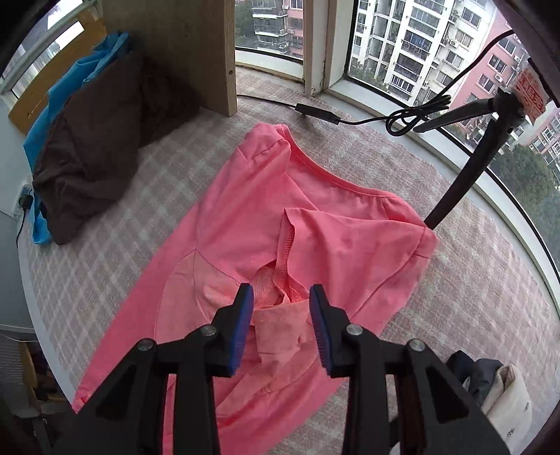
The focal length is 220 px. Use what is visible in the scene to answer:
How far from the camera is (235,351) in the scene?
0.072m

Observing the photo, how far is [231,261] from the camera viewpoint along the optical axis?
214 mm

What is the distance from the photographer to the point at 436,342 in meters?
0.211

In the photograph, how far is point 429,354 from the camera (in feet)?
0.192

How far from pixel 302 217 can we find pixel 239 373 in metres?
0.173

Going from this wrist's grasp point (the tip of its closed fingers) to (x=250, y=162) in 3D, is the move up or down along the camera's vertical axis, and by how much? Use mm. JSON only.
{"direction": "up", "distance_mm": 118}

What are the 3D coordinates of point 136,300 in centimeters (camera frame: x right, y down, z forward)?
(-16.3, 7.6, 19.6)

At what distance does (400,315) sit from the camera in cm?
22.7

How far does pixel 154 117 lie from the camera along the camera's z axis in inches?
11.65

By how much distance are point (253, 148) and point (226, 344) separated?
0.222 metres

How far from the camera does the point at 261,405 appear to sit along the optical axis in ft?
0.539

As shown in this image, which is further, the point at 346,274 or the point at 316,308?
the point at 346,274

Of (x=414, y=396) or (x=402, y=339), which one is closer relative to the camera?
(x=414, y=396)

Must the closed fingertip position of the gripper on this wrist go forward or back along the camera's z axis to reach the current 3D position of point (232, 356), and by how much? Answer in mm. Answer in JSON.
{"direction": "back", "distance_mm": 61}

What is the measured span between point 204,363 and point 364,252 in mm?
186

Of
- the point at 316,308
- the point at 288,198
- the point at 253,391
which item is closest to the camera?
the point at 316,308

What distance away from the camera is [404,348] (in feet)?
0.225

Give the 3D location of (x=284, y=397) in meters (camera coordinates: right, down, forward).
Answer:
(0.003, 0.162, 0.169)

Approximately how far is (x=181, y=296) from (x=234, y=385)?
10.7 centimetres

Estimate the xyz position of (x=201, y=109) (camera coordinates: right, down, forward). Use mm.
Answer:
(-141, -220, 319)

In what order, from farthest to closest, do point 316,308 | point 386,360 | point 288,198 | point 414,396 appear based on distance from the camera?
point 288,198, point 316,308, point 386,360, point 414,396

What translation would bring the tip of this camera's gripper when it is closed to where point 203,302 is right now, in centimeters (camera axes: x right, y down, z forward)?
(-7.7, 3.1, 6.7)

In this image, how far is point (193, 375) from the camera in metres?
0.054

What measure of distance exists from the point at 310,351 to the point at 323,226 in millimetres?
124

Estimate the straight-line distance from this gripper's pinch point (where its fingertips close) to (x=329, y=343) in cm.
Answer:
5.8

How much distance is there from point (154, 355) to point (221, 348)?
1.06 inches
